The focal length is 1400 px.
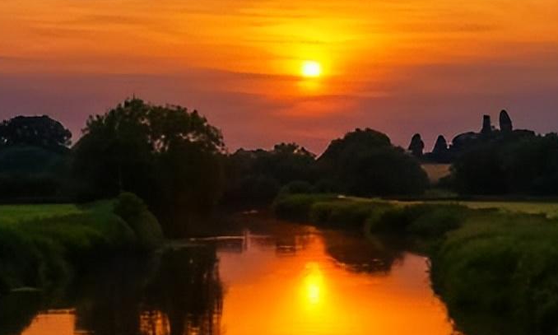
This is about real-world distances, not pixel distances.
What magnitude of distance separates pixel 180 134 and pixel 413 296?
154 feet

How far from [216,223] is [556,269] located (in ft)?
170

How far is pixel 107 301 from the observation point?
32.9m

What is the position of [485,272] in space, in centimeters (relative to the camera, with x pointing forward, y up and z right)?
(3076, -230, 455)

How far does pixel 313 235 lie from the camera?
64.1 m

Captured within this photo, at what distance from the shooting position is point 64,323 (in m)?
28.1

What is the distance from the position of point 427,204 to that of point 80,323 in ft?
134

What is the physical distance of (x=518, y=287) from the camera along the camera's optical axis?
28068 millimetres

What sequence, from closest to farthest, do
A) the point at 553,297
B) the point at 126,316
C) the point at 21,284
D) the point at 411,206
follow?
the point at 553,297 → the point at 126,316 → the point at 21,284 → the point at 411,206

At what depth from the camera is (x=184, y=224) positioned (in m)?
73.7

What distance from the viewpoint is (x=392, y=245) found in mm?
55366

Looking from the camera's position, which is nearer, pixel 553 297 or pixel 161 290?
pixel 553 297

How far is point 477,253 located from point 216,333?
773 cm

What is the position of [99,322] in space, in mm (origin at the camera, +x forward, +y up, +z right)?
(28645, -3147, -3657)

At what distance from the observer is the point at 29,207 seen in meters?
62.8

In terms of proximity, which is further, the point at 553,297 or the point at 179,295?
the point at 179,295

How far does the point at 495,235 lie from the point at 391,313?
6116mm

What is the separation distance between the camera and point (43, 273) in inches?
1466

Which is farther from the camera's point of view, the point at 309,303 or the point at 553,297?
the point at 309,303

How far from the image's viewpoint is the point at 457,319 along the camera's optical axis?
2841 centimetres

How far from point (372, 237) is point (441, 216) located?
156 inches

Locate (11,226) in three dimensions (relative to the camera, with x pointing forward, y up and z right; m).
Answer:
(38.45, -1.62, -7.28)

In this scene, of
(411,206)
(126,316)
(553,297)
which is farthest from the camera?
(411,206)
